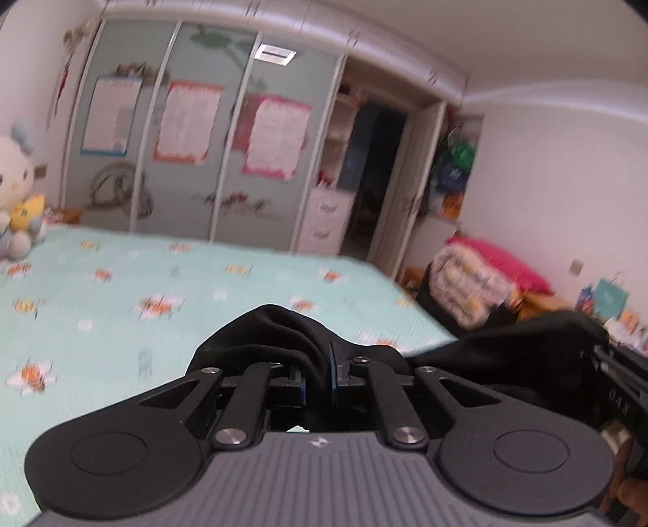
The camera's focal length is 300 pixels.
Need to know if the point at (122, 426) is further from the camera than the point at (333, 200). no
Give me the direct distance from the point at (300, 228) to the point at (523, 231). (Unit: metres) 1.75 meters
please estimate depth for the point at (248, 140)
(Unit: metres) 2.05 meters
